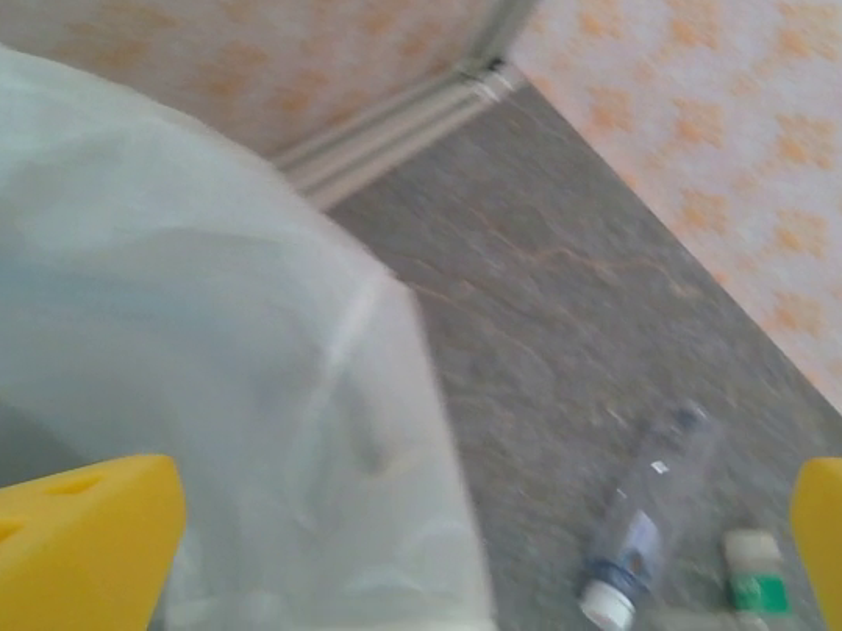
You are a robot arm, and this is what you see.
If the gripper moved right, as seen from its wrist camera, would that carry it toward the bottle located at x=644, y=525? Yes
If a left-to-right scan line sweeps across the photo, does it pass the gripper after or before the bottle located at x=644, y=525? Before
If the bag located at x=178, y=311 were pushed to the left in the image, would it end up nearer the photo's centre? No
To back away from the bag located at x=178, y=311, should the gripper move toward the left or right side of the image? Right
